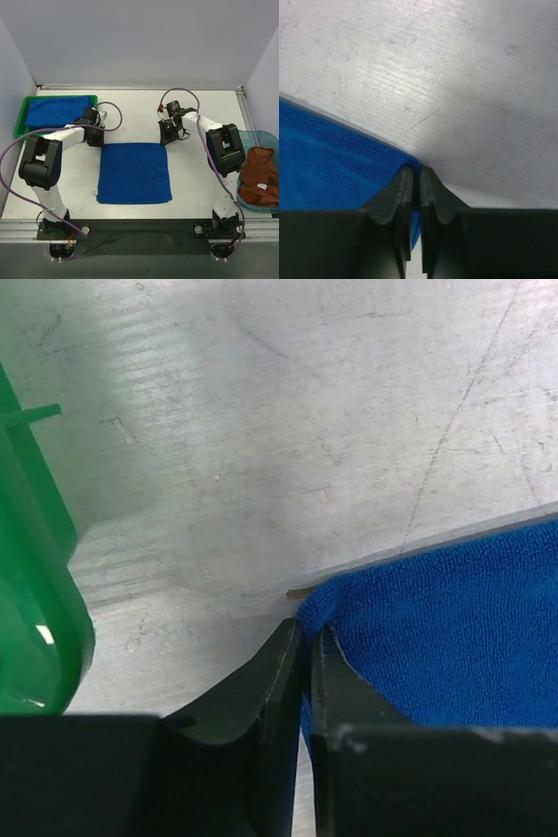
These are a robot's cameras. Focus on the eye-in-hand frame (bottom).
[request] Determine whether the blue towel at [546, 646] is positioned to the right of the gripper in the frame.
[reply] yes
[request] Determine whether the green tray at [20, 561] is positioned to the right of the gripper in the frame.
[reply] no
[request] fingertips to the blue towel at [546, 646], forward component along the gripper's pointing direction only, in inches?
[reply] It's 0.3 in.
